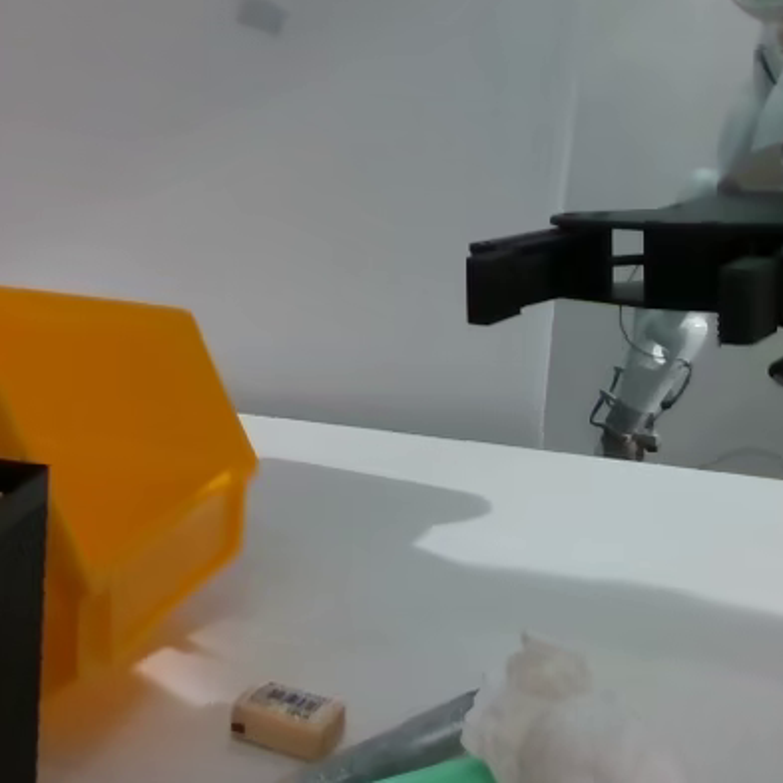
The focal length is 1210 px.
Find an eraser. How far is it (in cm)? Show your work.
Position in the image: (289, 716)
Edge pixels: (232, 705), (341, 736)
Apparent span = √((341 - 232)² + (736 - 705)²) = 113 px
True span ≈ 3.7 cm
Distance = focal length · true span / apparent span = 1210 · 3.7 / 113 = 39.6 cm
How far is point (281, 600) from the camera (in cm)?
51.3
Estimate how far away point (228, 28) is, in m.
0.795
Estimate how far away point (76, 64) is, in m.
0.818
